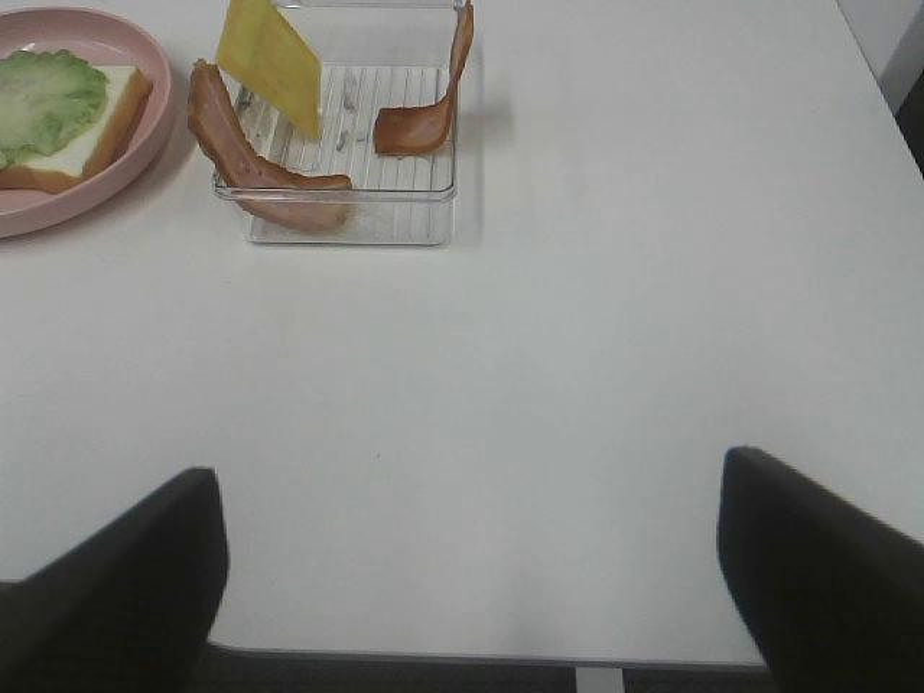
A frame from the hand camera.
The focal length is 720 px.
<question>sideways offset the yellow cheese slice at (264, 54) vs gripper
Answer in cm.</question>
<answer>11.5 left</answer>
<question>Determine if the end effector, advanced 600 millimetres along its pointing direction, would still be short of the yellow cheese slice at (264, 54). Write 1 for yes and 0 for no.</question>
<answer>0</answer>
